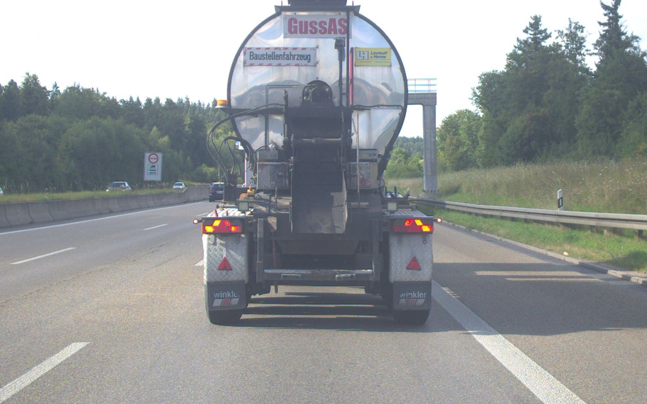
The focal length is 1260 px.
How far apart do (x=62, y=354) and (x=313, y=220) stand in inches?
126

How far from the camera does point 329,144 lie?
13.5m

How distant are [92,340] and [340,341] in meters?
2.42

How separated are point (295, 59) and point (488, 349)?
13.2 ft

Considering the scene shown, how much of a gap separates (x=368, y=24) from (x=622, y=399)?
5892mm

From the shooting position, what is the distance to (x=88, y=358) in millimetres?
10927

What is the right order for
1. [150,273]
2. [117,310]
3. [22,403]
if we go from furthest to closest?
[150,273], [117,310], [22,403]

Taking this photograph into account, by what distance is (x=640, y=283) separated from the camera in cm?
1992

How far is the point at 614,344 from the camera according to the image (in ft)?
40.0

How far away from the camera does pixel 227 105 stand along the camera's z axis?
13.5m

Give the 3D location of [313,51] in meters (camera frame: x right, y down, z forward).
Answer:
(-0.11, -1.62, 13.67)

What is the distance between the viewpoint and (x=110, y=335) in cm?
1266

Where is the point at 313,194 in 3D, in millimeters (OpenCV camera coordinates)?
(-108, -80, 13366)

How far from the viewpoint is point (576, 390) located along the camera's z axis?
941 centimetres

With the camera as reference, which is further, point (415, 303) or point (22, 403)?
point (415, 303)

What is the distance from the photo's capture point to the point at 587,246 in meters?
27.7

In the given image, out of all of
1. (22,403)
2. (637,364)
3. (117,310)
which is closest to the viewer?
(22,403)

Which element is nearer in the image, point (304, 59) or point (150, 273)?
point (304, 59)

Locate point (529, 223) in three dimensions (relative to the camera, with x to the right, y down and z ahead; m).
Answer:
(6.35, 0.66, 38.79)

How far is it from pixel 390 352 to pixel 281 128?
3327 mm

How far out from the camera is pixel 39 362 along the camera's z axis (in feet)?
35.2

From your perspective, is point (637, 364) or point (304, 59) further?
point (304, 59)

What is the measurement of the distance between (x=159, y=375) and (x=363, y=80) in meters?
4.87
